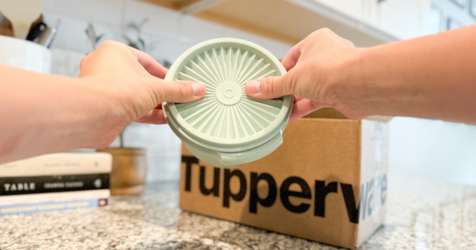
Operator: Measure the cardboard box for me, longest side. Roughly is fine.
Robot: Roughly 29 cm at its longest.
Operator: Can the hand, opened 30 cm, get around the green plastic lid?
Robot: Yes
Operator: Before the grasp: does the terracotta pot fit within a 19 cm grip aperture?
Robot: Yes
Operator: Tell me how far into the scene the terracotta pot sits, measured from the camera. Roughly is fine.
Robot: 84 cm, roughly.
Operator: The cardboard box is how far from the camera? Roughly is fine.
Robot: Its depth is about 62 cm.
